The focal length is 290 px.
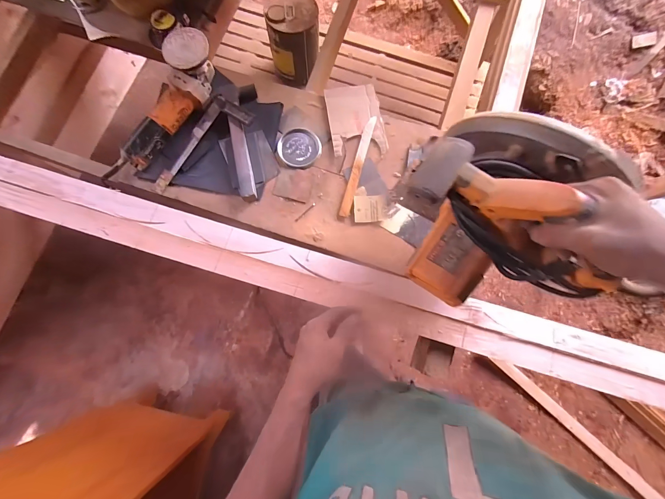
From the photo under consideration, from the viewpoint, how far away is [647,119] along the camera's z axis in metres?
1.368

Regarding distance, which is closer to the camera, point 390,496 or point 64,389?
point 390,496

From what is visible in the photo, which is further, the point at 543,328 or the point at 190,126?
the point at 190,126

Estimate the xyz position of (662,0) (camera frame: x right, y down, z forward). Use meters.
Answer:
(1.507, -1.135, 1.341)

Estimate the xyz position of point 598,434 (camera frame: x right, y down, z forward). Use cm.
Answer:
(106.4, 74.0, 117.5)

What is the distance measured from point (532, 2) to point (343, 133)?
551 mm

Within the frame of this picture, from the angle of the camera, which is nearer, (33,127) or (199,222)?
(199,222)

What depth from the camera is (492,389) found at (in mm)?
1282

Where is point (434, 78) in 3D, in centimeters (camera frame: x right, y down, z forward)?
(37.3, -62.4, 107.3)

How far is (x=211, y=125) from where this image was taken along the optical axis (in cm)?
65.9

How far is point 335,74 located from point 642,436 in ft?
6.209

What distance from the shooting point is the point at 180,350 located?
137.9cm

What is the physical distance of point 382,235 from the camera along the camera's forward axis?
1.989 ft

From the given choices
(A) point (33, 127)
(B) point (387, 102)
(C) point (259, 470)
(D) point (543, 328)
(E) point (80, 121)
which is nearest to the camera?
(C) point (259, 470)

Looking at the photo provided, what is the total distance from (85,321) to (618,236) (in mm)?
1927

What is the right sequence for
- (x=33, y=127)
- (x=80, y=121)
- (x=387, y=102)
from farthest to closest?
(x=80, y=121)
(x=33, y=127)
(x=387, y=102)

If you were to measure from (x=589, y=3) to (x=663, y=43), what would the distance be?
1.199 ft

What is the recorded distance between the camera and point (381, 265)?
0.574m

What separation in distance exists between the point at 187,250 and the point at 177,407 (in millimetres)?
1145

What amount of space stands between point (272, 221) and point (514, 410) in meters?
1.316

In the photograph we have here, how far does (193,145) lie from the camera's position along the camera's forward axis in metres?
0.639

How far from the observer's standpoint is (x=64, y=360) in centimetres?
143.8

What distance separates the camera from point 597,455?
117.2 cm
